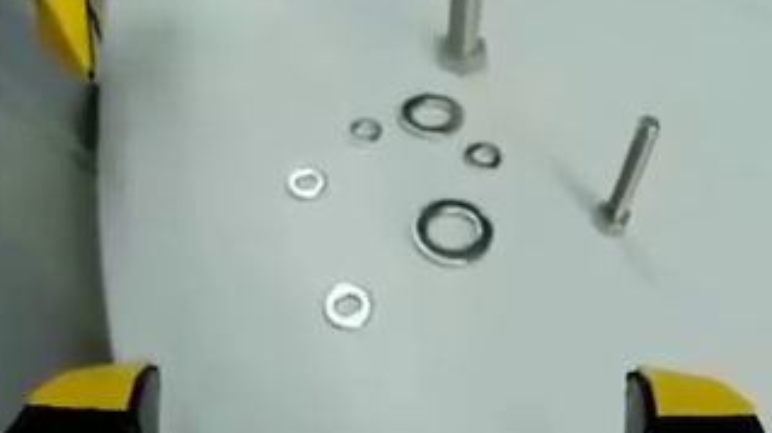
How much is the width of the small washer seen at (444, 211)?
The width across the small washer seen at (444, 211) works out to 3.5 centimeters.
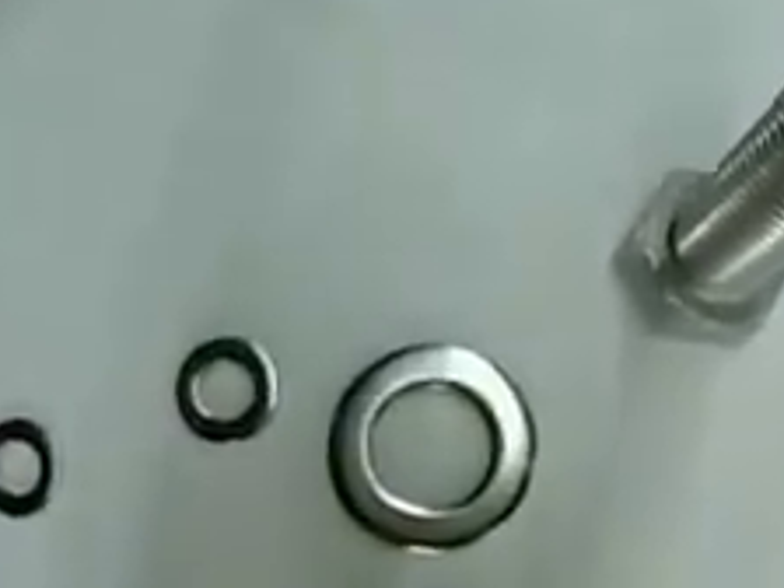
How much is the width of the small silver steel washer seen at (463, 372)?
The width across the small silver steel washer seen at (463, 372) works out to 3.7 centimeters.
